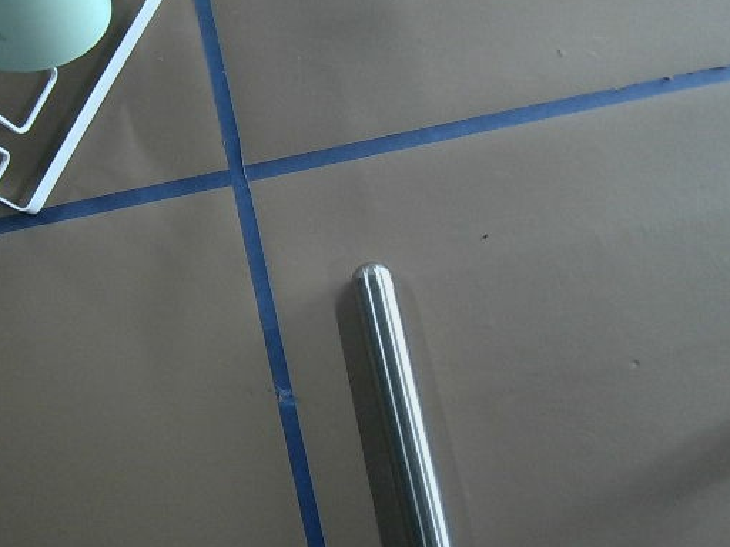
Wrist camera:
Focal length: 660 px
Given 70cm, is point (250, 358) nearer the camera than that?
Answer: yes
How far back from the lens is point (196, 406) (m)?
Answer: 0.381
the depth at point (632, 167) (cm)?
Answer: 40.4
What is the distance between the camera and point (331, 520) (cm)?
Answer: 38.0
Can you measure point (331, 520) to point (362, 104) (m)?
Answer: 0.245
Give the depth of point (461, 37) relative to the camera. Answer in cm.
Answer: 40.5
